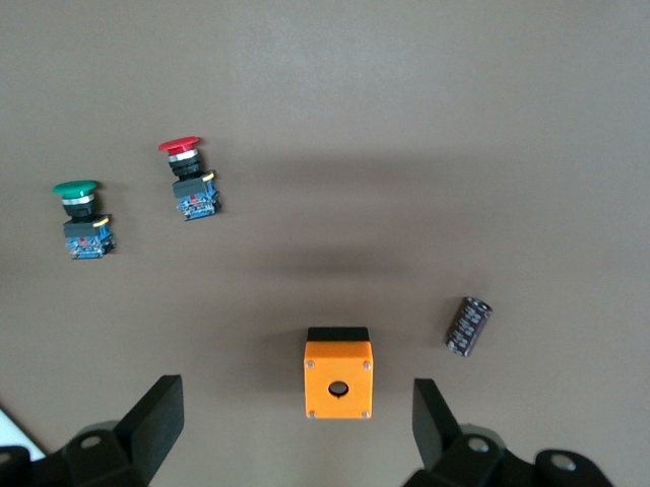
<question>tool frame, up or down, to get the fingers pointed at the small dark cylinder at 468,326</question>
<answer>down</answer>
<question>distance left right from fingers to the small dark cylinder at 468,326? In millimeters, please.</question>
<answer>right by 170mm</answer>
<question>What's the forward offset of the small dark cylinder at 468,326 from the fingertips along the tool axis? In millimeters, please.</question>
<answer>approx. 265mm</answer>
